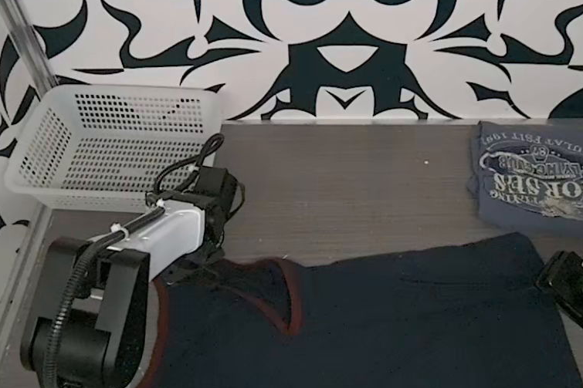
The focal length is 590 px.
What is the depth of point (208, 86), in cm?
121.5
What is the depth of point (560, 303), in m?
0.841
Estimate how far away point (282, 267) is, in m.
0.954
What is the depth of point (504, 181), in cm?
110.8
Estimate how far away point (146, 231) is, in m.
0.616
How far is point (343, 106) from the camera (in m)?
1.252
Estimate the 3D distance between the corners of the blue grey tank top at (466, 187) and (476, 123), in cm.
16.5
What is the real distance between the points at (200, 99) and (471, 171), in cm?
55.1
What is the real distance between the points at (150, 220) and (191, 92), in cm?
58.1
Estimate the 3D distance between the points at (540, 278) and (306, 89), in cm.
61.3
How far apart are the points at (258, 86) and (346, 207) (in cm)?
32.4
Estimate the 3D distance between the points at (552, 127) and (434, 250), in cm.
42.9
